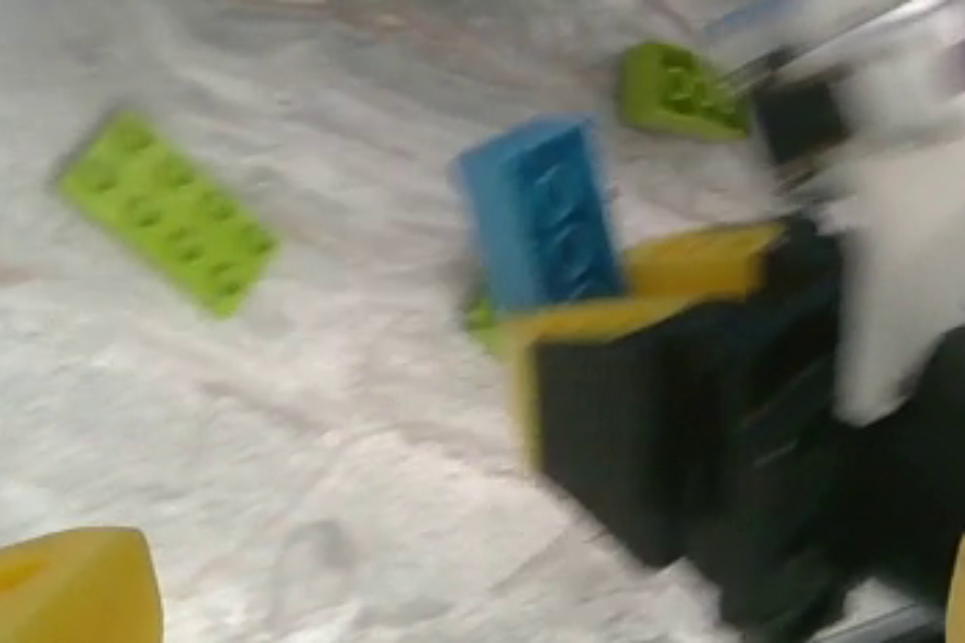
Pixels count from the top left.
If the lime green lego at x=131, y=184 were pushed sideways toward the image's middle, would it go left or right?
Right.
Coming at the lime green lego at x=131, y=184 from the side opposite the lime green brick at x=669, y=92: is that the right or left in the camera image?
Left.
